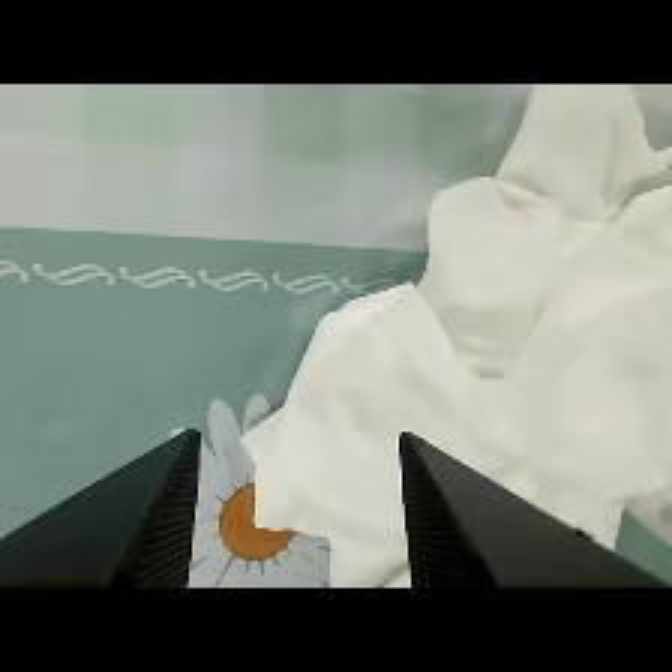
Looking at this photo, is the spot at x=49, y=568 or the spot at x=208, y=538 farther from where the picture was taken?
[A] the spot at x=49, y=568
[B] the spot at x=208, y=538
B
Calculate the distance from the spot at x=277, y=481 to the spot at x=622, y=220.
[A] 3.1cm
[B] 6.1cm
[C] 24.0cm
[D] 12.1cm
C
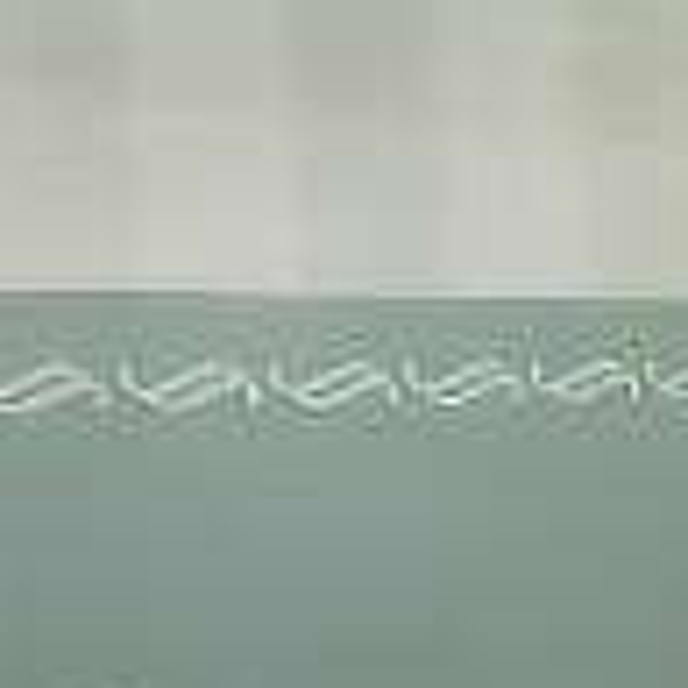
Calculate the distance from the spot at x=301, y=492 to the spot at x=102, y=372.
[A] 9.5cm
[B] 5.2cm
B
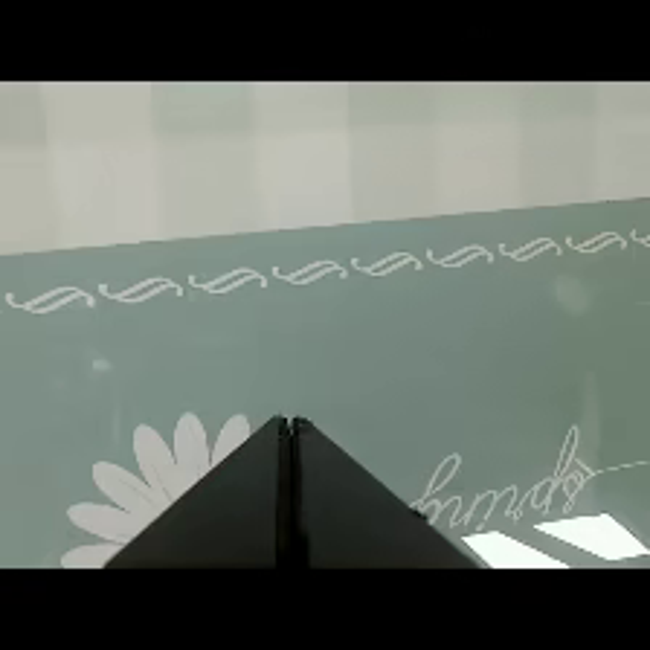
Calculate the distance from the spot at x=404, y=329 to the spot at x=428, y=448.
[A] 2.7cm
[B] 5.8cm
B
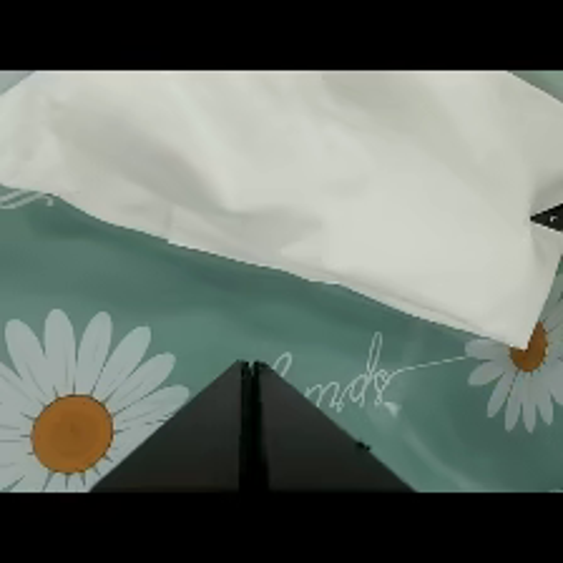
Calculate the distance from the spot at x=307, y=378 to the spot at x=338, y=322.
[A] 5.5cm
[B] 3.8cm
B
